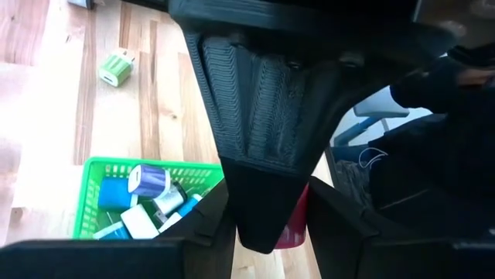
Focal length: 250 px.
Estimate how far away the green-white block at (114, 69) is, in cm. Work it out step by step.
Physical span: about 4.6 cm
Edge pixels: (105, 82), (126, 55)
Span in the image = sqrt((126 - 105)^2 + (82 - 55)^2) = 34 px
Depth = focal length * physical span / span in the image = 250 * 4.6 / 34 = 33.8 cm
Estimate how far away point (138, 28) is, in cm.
39.9
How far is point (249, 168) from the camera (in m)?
0.072
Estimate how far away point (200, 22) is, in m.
0.049
